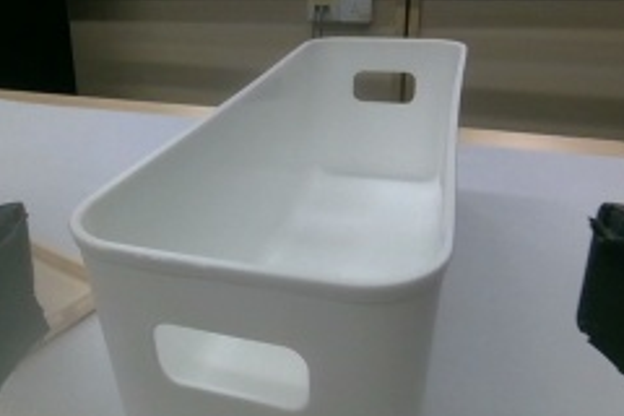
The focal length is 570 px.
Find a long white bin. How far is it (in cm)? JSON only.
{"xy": [263, 243], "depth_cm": 30.9}
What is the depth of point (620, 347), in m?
0.082
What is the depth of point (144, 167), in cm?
18.4
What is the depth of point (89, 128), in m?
0.523
